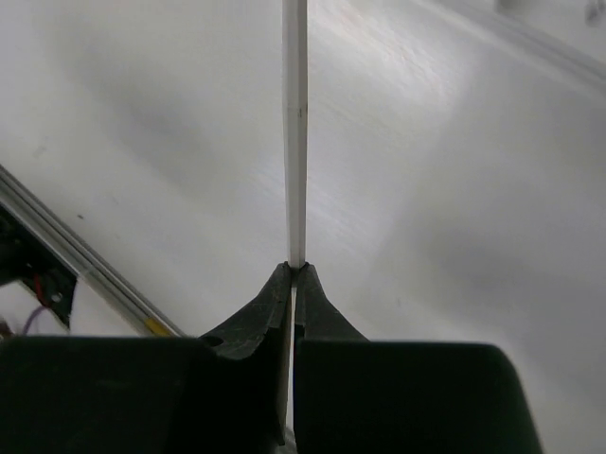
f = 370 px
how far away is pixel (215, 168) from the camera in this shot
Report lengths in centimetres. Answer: 31.1
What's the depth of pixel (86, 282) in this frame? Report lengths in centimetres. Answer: 43.3
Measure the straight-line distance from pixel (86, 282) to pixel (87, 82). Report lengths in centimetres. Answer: 22.7
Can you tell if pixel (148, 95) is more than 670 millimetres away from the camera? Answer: no
